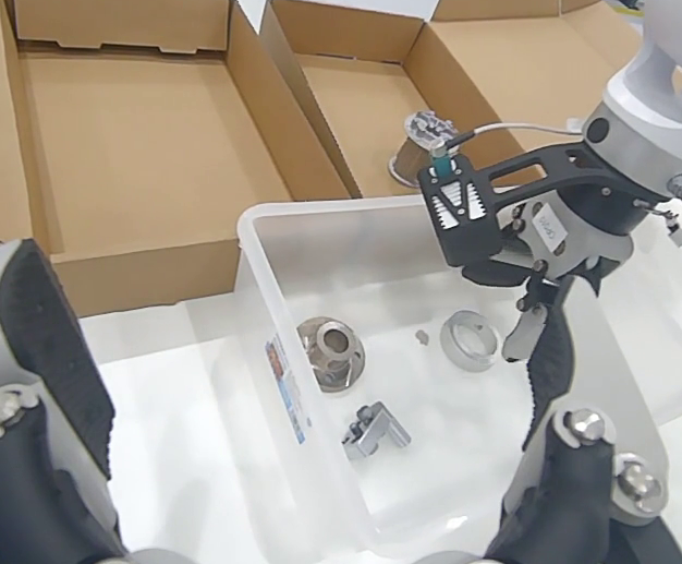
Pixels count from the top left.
### Give the depth of the flanged hub at (331,356) relative to the camera. Use mm. Reply in plain English.
Maybe 372 millimeters.

### In this picture, how far from the camera is the stepped clamp block at (375,432), in mm? Reply in plain English.
The depth is 358 millimeters.

### Find the depth of point (654,352). Use mm. Reply in plain English.
Its depth is about 414 millimeters.

### Q: distance between the flanged hub at (331,356) and the stepped clamp block at (375,432), in mm? Reply in plain English.
My estimate is 58 millimeters.

### What's farther from the viewpoint: point (333,175) or point (259,355)? Reply in plain English.
Point (333,175) is the farther one.

### Which one is less deep in the scene, point (474,160) or point (452,385)? Reply in plain English.
Should be point (452,385).

### camera to point (648,335) distance pls
Use mm. Reply in plain English.
That's 417 millimeters.

